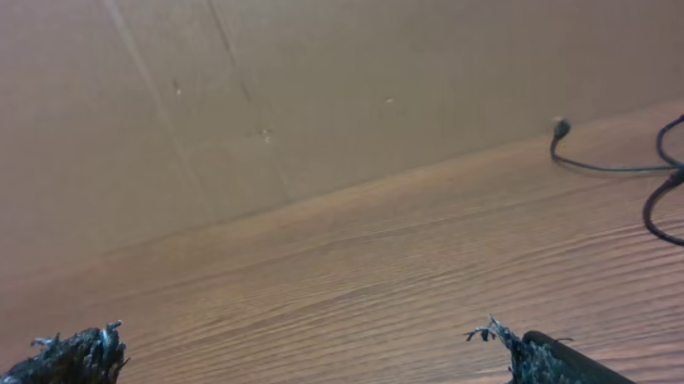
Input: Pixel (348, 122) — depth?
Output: approximately 0.600 m
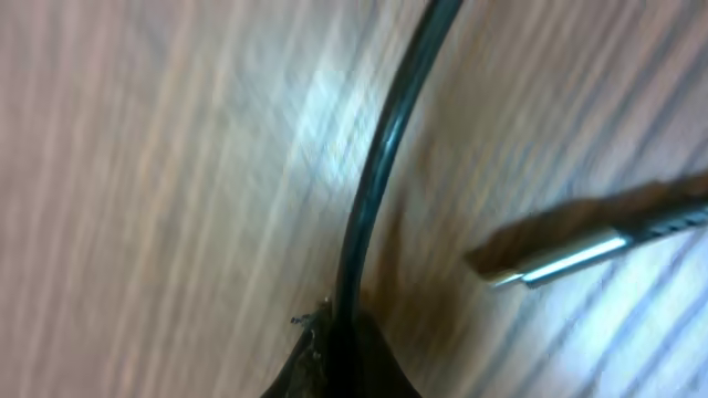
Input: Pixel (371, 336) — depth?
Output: approximately 0.074 m
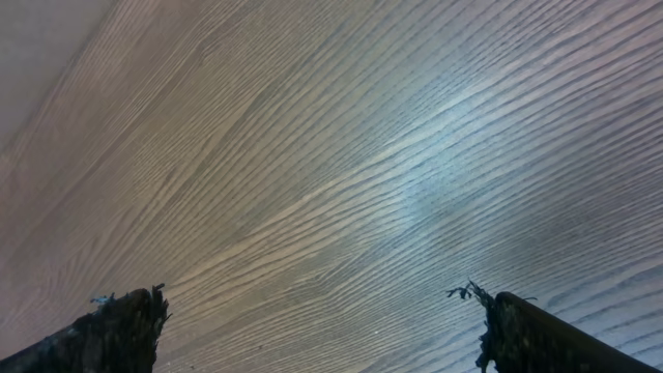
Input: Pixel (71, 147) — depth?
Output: approximately 0.503 m
